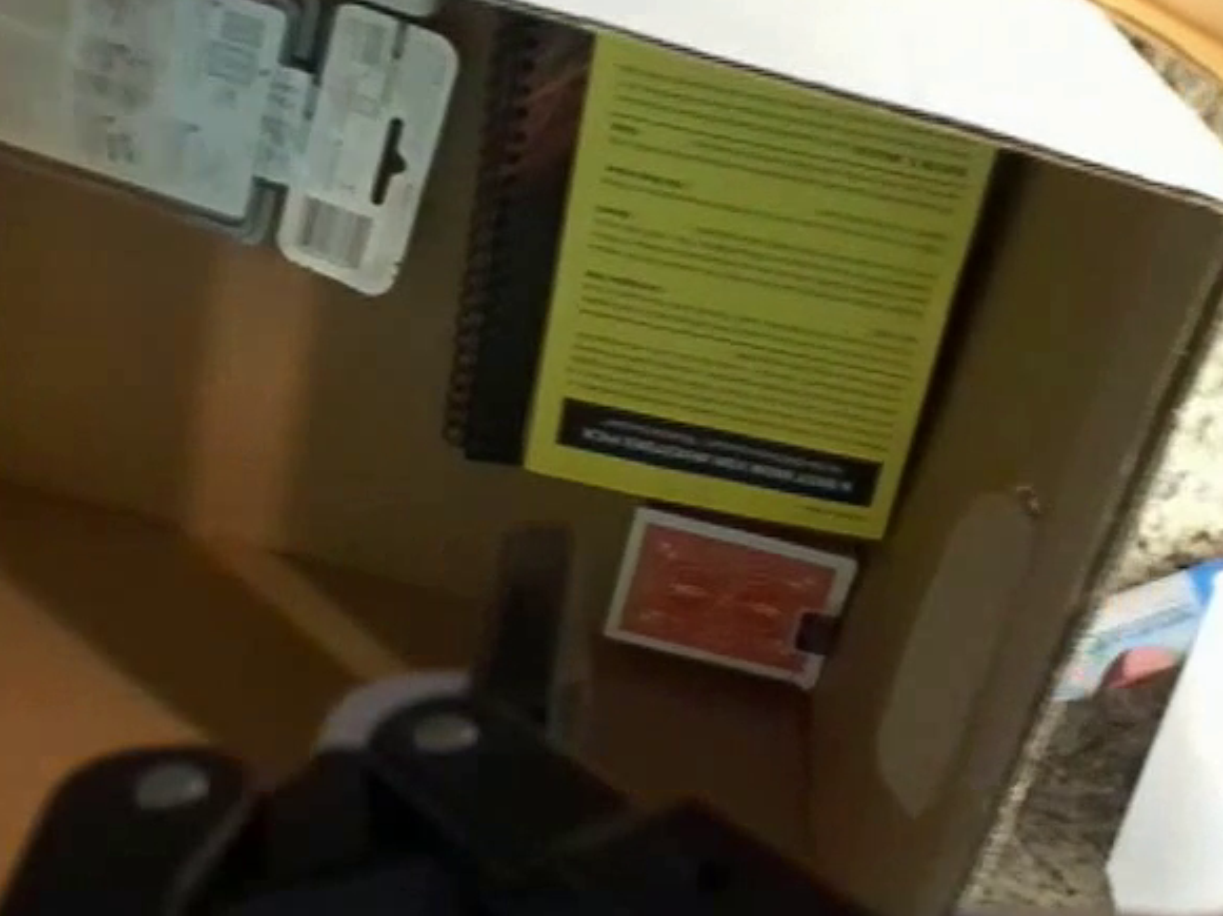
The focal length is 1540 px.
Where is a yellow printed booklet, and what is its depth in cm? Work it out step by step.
Position in the image: (756, 289)
Endpoints: (559, 249), (939, 353)
Size in the image = √((939 − 559)² + (353 − 249)²) = 394 px
Physical size ≈ 14.0 cm
Distance from the camera = focal length × physical size ÷ size in the image = 1540 × 14.0 ÷ 394 = 54.7 cm
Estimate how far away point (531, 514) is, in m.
0.64
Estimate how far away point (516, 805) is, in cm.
10.7
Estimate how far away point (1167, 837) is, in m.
0.57
